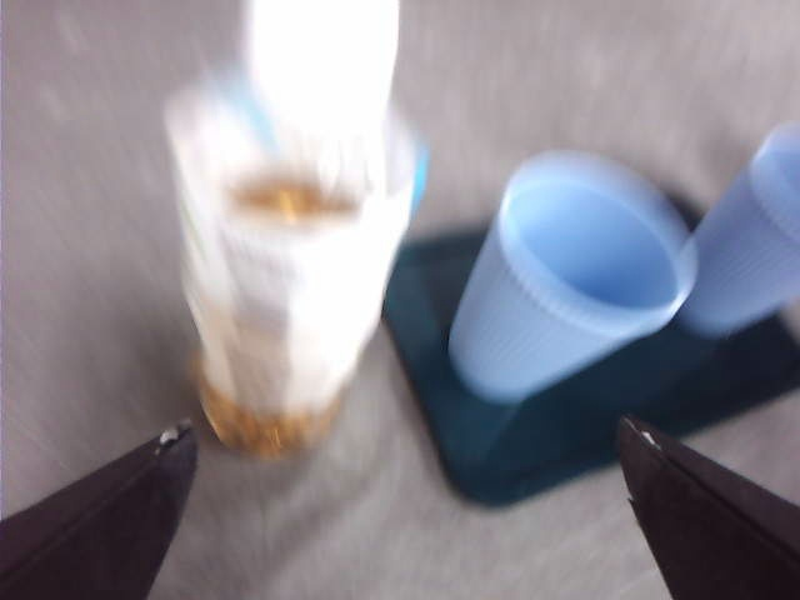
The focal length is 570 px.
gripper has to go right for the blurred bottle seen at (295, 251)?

Nope

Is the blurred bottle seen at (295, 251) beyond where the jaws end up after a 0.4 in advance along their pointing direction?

Yep

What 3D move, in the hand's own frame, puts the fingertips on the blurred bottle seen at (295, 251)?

1.1 in left, then 1.4 in up, then 0.8 in forward

